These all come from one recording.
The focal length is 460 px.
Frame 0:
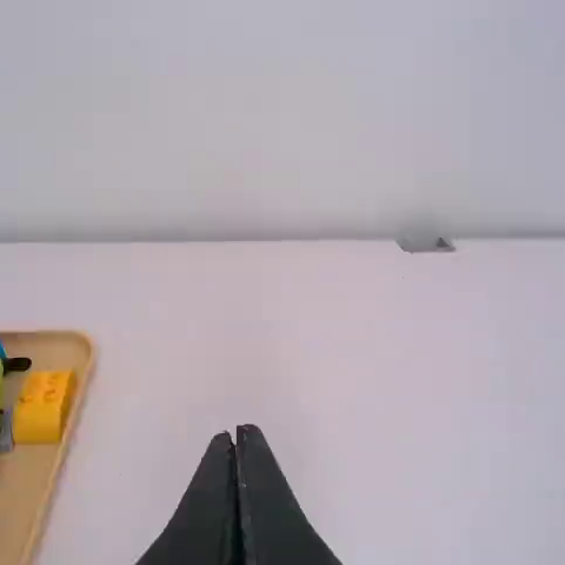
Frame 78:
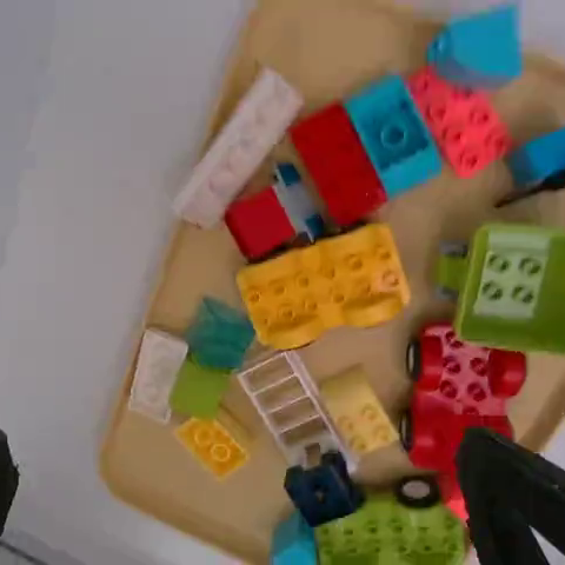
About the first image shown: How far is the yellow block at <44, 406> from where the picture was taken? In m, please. 0.315 metres
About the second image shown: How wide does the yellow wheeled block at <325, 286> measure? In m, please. 0.052 metres
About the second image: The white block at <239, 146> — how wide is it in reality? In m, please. 0.030 metres
